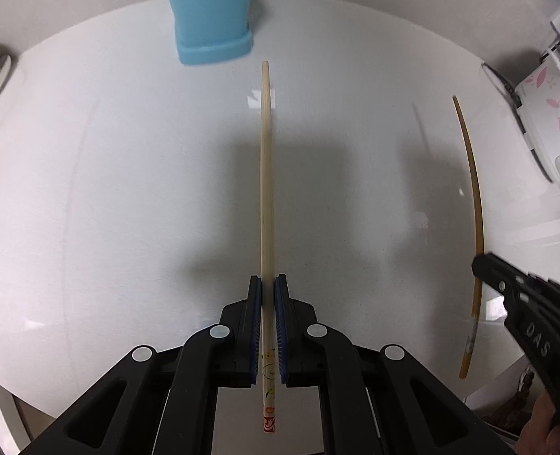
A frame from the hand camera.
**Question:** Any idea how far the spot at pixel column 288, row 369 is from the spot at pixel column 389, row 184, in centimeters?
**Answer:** 19.1 cm.

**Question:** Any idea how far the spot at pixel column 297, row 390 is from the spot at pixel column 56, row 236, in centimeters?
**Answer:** 25.8 cm.

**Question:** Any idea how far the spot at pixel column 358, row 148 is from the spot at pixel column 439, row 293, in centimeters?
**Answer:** 16.0 cm.

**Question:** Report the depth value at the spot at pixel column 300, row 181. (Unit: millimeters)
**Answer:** 201 mm.

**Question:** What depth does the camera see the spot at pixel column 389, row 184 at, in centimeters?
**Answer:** 21.2 cm.

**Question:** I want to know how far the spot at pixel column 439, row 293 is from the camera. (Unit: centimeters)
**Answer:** 20.1 cm.

